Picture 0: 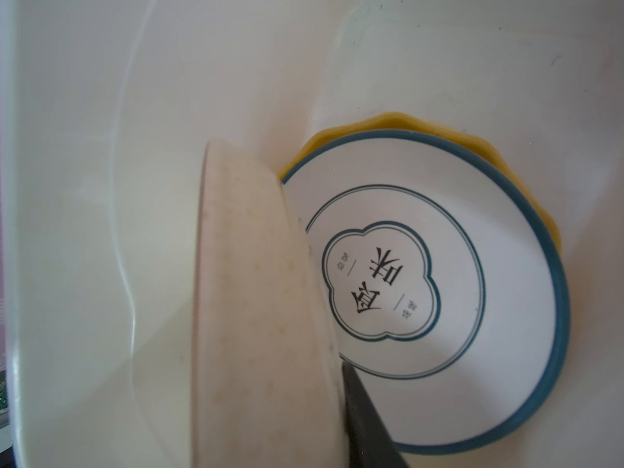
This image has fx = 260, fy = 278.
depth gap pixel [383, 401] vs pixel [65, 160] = 6.3 cm
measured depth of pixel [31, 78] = 8.7 cm
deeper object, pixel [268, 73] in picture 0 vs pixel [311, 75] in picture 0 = Pixel [311, 75] in picture 0
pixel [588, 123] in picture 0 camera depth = 14.5 cm
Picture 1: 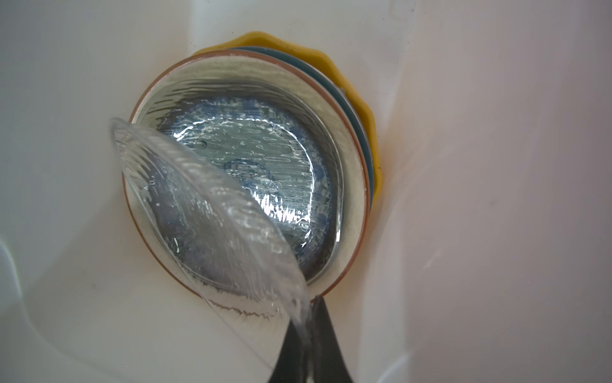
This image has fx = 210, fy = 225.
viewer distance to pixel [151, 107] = 14.4 cm
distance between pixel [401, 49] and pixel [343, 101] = 8.4 cm
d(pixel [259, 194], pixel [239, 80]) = 7.6 cm
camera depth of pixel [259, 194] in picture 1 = 16.9 cm
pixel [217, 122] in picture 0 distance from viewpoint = 15.1 cm
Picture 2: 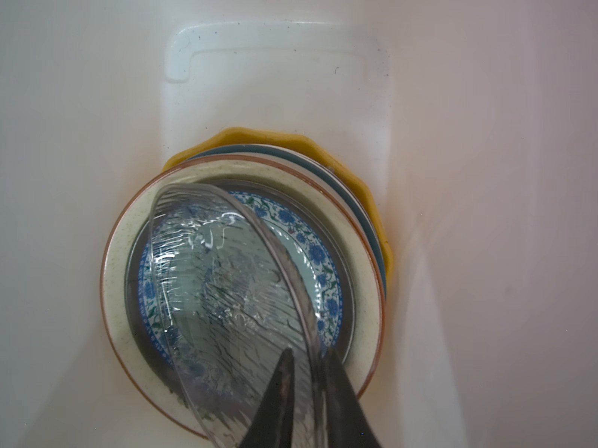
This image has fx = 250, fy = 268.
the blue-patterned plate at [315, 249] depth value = 15.7 cm
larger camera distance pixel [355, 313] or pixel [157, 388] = Pixel [157, 388]
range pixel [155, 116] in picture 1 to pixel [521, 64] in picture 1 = 27.8 cm
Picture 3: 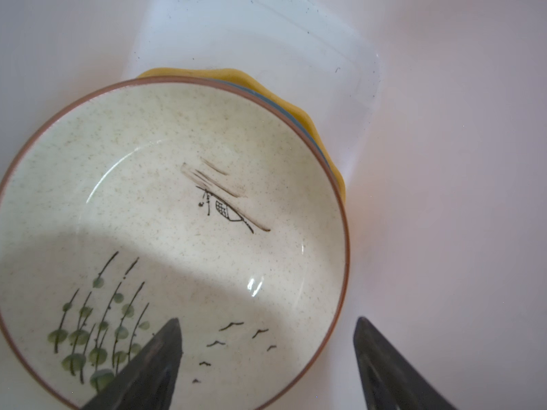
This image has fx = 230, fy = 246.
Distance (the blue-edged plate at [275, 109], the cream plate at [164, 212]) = 8.6 cm
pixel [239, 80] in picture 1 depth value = 13.5 cm
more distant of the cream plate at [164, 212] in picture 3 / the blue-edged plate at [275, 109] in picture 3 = The cream plate
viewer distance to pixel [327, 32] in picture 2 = 18.5 cm
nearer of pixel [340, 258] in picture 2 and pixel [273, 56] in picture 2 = Pixel [340, 258] in picture 2
